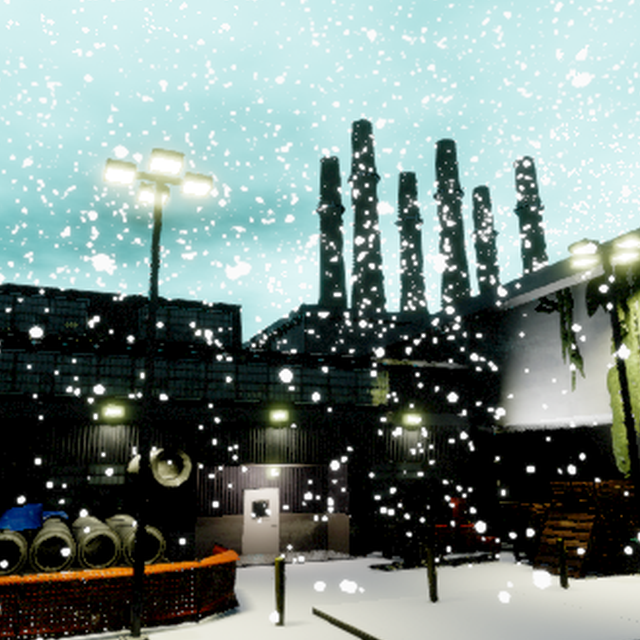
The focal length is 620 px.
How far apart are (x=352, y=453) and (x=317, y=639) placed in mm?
12939

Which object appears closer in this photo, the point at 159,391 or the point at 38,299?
the point at 159,391

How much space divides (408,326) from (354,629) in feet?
72.1

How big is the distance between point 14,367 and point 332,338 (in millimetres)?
30661

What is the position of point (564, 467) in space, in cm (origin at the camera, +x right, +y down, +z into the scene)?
(1135, 692, 2928)

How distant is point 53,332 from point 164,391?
18.1 feet

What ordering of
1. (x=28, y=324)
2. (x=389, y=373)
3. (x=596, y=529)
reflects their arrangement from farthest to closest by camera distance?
1. (x=389, y=373)
2. (x=28, y=324)
3. (x=596, y=529)

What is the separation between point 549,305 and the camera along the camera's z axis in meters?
25.4

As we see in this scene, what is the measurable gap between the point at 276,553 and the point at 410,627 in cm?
1342

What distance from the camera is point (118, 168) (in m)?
13.9

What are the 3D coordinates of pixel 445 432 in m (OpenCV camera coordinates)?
(5.41, 4.92, 27.11)

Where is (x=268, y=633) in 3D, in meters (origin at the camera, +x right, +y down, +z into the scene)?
(-1.06, 6.41, 12.77)

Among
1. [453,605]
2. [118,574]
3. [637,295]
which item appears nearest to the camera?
[118,574]

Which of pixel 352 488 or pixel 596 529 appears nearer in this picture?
pixel 596 529

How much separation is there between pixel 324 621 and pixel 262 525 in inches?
461

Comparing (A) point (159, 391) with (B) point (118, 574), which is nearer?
(B) point (118, 574)

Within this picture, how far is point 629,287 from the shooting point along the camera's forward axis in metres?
21.3

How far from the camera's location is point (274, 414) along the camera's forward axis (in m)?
24.1

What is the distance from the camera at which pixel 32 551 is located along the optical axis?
15.0m

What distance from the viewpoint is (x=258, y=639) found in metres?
12.3

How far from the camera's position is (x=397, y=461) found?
2590 cm

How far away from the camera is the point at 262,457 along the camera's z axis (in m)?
23.6

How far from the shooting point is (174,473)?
18.3 m
